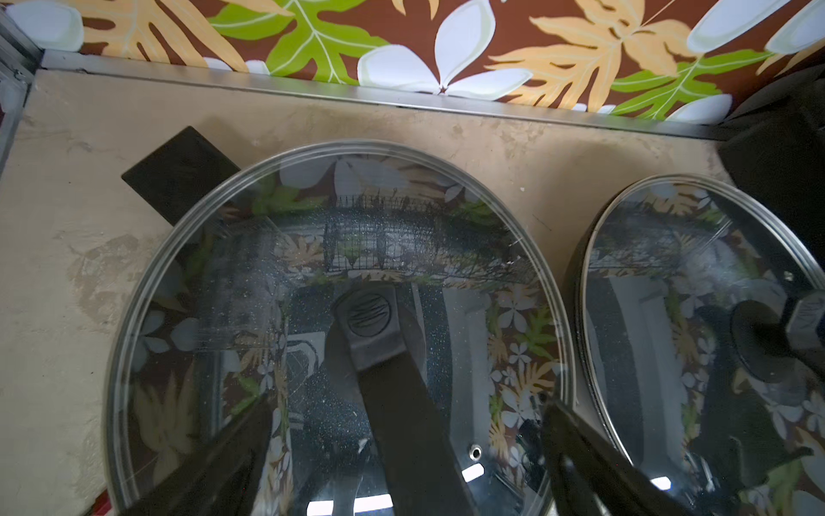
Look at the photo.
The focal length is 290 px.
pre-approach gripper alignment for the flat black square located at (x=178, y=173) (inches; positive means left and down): 7.8, -1.3
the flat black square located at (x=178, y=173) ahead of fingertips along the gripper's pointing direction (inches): 7.4
